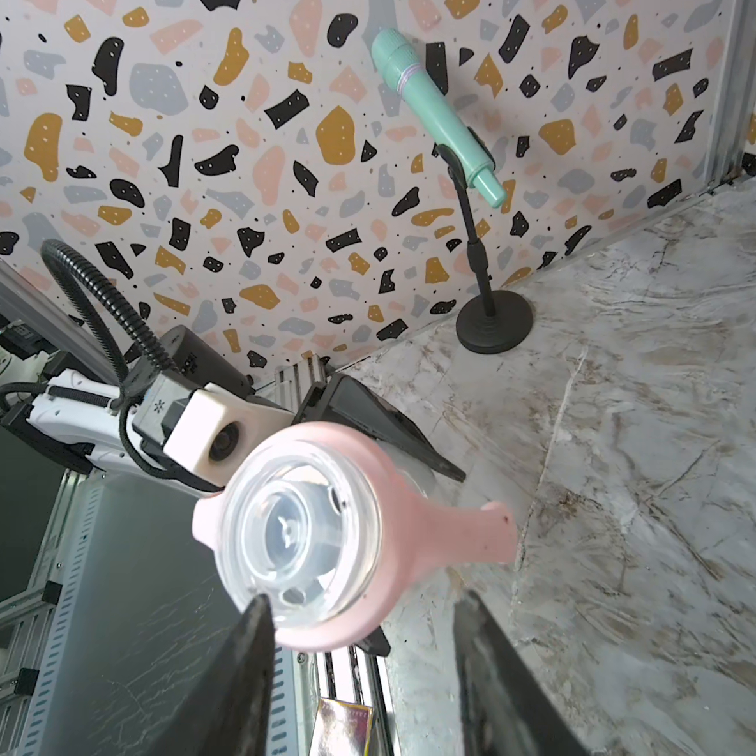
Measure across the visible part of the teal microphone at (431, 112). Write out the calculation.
True size ≈ 23.5 cm
Edge pixels: (377, 35), (498, 206)
Size in the image = sqrt((498 - 377)^2 + (206 - 35)^2) = 209 px
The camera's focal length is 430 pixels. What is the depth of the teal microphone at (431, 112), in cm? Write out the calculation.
Depth = focal length * true size / size in the image = 430 * 23.5 / 209 = 48.3 cm
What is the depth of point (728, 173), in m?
0.678
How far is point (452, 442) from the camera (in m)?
0.581
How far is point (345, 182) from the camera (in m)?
0.609
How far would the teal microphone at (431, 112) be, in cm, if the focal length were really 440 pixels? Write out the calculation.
Depth = focal length * true size / size in the image = 440 * 23.5 / 209 = 49.5 cm
